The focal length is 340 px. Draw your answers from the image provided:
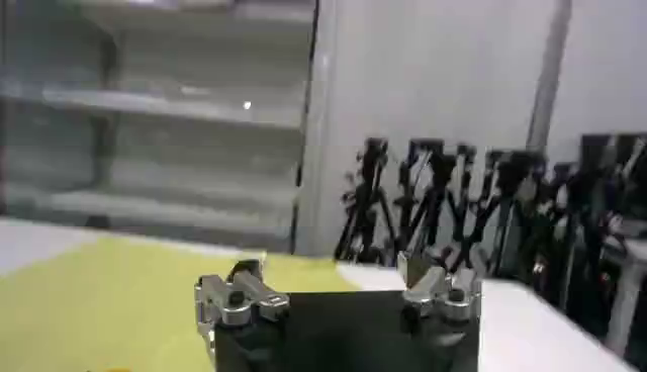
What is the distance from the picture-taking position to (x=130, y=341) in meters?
0.293

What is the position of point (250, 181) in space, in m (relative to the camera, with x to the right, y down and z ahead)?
(-0.269, -0.038, 1.166)

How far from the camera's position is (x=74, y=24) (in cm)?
111.0

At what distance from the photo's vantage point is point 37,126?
3.658ft

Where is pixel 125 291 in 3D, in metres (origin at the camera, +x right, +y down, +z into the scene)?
(-0.221, 0.109, 0.364)

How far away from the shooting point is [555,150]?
47.99 inches

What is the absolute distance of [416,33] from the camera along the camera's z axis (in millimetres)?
1136

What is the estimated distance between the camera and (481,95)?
3.840 feet

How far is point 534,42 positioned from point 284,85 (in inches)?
34.01

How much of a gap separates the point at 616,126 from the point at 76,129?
6.273 ft

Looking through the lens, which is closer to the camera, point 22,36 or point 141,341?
point 141,341

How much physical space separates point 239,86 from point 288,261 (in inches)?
32.16

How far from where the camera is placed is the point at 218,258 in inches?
18.14

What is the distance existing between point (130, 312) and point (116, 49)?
1.115 metres

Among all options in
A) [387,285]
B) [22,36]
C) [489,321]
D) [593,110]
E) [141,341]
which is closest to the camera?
[141,341]

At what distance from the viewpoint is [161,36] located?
1.099m

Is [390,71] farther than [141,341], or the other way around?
[390,71]

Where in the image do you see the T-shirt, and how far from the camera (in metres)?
(111,292), 0.359 metres
